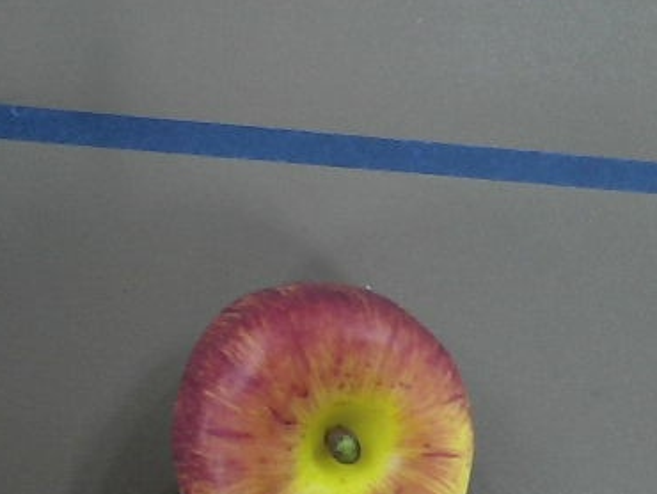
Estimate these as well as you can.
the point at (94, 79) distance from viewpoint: 22.5 cm
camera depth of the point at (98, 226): 22.3 cm
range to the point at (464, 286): 23.8 cm
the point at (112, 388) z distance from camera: 22.2 cm
